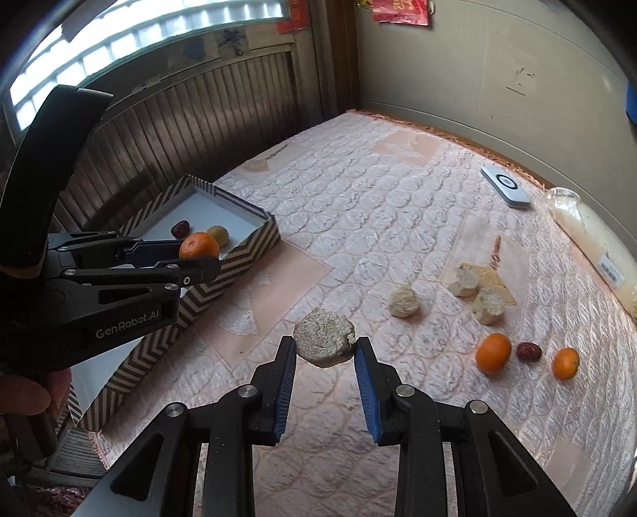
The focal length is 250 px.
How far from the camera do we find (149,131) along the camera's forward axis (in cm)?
30.4

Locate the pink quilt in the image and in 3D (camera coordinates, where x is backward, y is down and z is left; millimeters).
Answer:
(358, 206), at (-294, -95, -48)

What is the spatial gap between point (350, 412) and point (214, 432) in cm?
13.5

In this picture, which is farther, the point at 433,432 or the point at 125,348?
the point at 125,348

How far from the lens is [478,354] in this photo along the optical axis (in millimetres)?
163

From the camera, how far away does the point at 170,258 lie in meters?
0.164

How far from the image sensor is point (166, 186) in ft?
1.310

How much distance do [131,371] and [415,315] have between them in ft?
0.901

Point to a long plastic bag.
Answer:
(593, 243)

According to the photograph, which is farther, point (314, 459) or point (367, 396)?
point (314, 459)

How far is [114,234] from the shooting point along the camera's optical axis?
13.6cm

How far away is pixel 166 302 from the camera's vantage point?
0.099m

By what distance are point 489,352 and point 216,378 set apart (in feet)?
0.748

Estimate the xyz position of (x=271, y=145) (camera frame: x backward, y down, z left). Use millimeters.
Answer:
(-565, -360, 128)

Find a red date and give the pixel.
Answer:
(528, 352)

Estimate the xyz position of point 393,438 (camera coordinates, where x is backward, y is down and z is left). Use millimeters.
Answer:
(-64, 49, -23)

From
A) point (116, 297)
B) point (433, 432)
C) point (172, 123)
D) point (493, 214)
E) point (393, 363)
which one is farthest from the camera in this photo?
point (172, 123)

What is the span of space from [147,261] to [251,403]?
14.0cm

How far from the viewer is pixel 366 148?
38.5cm

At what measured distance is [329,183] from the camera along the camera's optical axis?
0.329 metres
